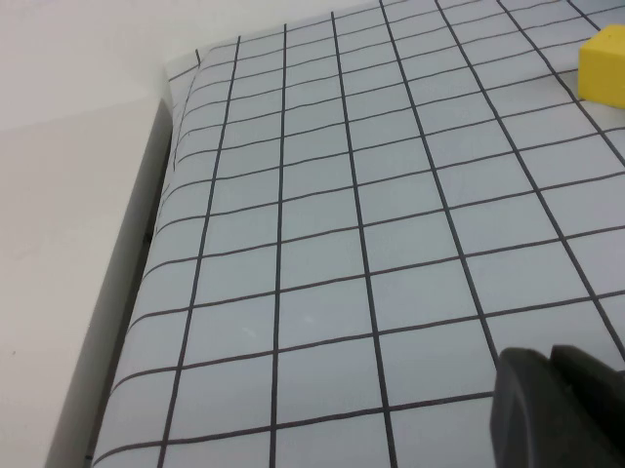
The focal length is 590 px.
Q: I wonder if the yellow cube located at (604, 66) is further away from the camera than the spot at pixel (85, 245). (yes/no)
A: no
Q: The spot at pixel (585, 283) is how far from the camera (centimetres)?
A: 28.7 centimetres
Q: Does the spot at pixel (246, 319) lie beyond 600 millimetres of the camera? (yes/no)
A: no
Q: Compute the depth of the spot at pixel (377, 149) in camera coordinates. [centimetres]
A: 42.1 centimetres
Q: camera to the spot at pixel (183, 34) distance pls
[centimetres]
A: 65.3 centimetres
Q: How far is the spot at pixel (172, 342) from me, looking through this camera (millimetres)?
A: 323 millimetres
